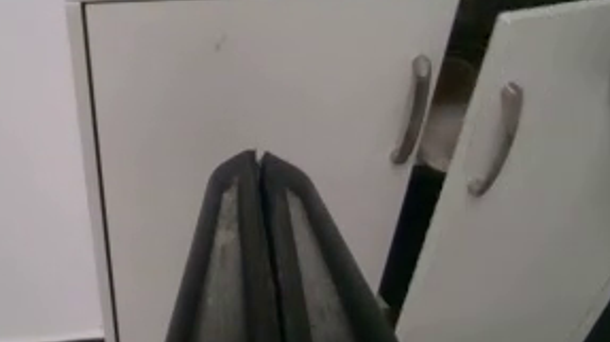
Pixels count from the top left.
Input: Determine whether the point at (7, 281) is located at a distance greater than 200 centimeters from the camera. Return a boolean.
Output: false
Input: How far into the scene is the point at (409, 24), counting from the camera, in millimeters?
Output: around 497 millimeters
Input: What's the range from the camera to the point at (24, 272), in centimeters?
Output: around 94.4 centimeters
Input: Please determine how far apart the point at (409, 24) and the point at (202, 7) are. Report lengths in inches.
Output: around 5.7 inches
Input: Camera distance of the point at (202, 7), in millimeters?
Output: around 440 millimeters
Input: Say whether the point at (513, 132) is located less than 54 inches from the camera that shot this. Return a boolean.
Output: true
